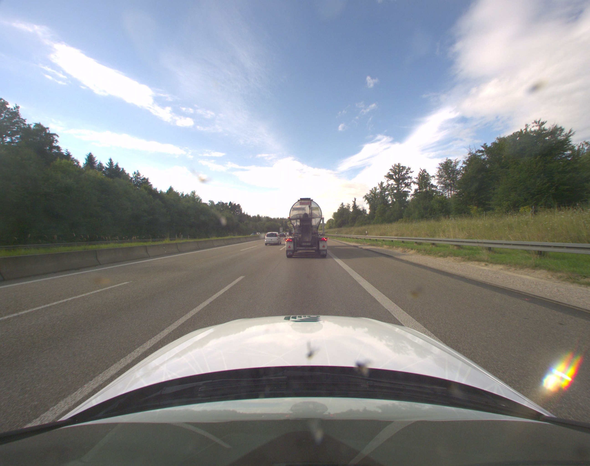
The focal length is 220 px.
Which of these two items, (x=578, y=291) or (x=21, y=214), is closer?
(x=578, y=291)

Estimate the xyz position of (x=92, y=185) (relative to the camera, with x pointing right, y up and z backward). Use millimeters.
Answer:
(-33526, 7366, -35862)

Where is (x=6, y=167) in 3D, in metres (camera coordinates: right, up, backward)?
(-33.20, 7.21, -25.05)

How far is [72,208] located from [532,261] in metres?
47.8

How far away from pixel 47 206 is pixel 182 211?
2883cm

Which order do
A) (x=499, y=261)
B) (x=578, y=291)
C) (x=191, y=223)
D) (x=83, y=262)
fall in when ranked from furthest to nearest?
(x=191, y=223), (x=83, y=262), (x=499, y=261), (x=578, y=291)

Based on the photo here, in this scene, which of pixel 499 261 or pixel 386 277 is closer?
pixel 386 277

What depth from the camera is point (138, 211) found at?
41.8 metres

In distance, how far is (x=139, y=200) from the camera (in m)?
42.8

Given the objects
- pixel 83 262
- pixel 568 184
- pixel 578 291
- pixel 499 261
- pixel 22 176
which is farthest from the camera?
pixel 568 184

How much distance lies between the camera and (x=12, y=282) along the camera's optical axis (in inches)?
292

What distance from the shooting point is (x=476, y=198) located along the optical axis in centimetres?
4409

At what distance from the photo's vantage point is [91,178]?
33.6 meters

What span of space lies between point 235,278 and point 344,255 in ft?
27.1

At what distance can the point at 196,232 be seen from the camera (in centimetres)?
6511

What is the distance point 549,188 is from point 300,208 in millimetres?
43417

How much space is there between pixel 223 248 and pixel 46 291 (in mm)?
16842

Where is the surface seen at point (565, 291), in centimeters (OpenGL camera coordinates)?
(612, -135, -507)

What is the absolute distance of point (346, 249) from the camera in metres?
18.3

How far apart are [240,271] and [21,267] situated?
26.4ft

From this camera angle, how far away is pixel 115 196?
137 ft

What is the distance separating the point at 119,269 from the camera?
9.89 metres

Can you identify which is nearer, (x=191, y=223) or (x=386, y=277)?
(x=386, y=277)
